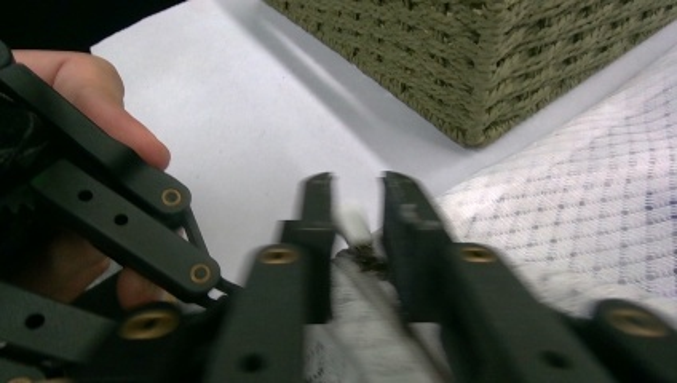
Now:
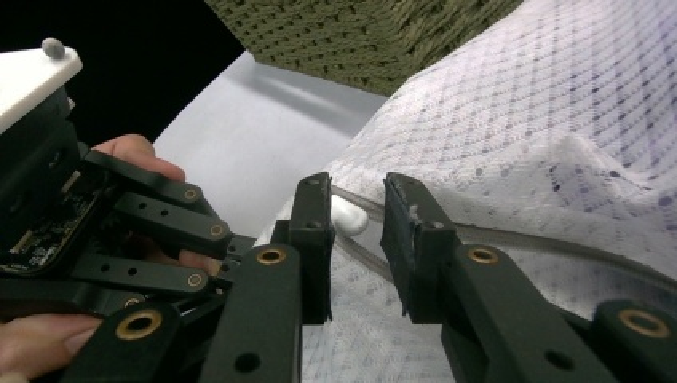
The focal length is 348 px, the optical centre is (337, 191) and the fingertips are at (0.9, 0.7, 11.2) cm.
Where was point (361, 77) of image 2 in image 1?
[402, 83]
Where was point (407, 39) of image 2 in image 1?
[497, 75]
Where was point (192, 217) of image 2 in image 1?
[166, 241]
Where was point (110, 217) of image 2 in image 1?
[19, 196]
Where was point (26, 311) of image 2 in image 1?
out of view
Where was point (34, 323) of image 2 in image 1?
out of view
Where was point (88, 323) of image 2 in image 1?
out of view
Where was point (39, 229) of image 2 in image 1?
out of view
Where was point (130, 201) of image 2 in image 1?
[64, 181]
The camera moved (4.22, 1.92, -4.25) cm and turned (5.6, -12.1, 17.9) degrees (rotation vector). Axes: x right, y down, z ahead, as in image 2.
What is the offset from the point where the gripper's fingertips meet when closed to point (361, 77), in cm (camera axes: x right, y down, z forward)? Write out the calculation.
Same point in image 1: (402, 83)
Lens distortion: small
With the camera's turn undone = (402, 83) rotated by (-5.6, 12.1, -17.9) degrees = (445, 88)
Parallax in x = 445 − 361 = 84 px
Pixels from centre = 445 − 337 = 108 px
Depth = (focal length × move right − pixels from centre × move ahead) / parallax = (348 × 4.22 − 108 × (-4.25)) / 84 = (1468.56 − (-459)) / 84 = 1927.56 / 84 = 22.9 cm
Right of the camera = (x − centre x) × depth / focal length = (361 − 337) × 22.9 / 348 = 1.6 cm
Down from the camera = (y − centre y) × depth / focal length = (77 − 191) × 22.9 / 348 = -7.5 cm
From the fingertips = (right, down, depth) − fingertips = (1.6, -7.5, 22.9) − (0.9, 0.7, 11.2) = (0.7, -8.2, 11.7) cm
Between the fingers? no
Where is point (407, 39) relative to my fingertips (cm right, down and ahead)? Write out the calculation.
Same point in image 1: (497, 75)
Lens distortion: small
With the camera's turn undone = (497, 75) rotated by (-5.6, 12.1, -17.9) degrees = (543, 42)
Parallax in x = 543 − 407 = 136 px
Pixels from centre = 543 − 337 = 206 px
Depth = (focal length × move right − pixels from centre × move ahead) / parallax = (348 × 4.22 − 206 × (-4.25)) / 136 = (1468.56 − (-875.5)) / 136 = 2344.06 / 136 = 17.2 cm
Right of the camera = (x − centre x) × depth / focal length = (407 − 337) × 17.2 / 348 = 3.5 cm
Down from the camera = (y − centre y) × depth / focal length = (39 − 191) × 17.2 / 348 = -7.5 cm
From the fingertips = (right, down, depth) − fingertips = (3.5, -7.5, 17.2) − (0.9, 0.7, 11.2) = (2.6, -8.2, 6.0) cm
Between the fingers? no
